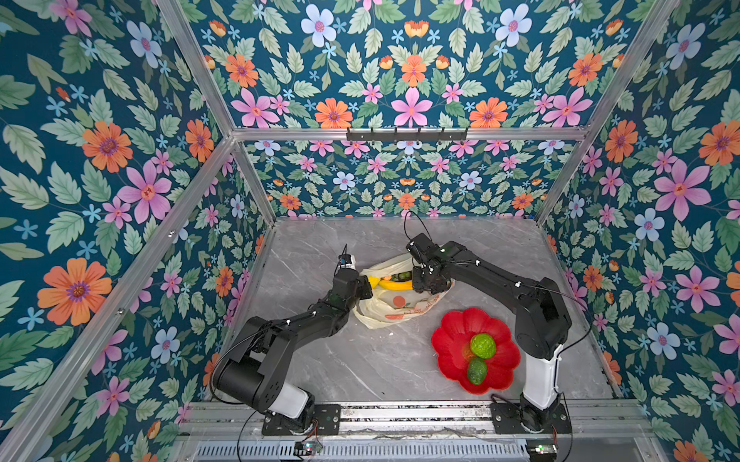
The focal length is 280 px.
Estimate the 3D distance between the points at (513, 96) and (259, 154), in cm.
88.0
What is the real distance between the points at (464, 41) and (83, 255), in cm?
97.8
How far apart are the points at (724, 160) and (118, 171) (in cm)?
125.3
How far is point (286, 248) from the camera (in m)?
1.134
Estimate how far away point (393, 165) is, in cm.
106.6
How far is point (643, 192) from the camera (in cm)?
76.6
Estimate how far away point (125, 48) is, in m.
0.602
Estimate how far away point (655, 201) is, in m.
0.733
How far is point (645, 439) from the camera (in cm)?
72.8
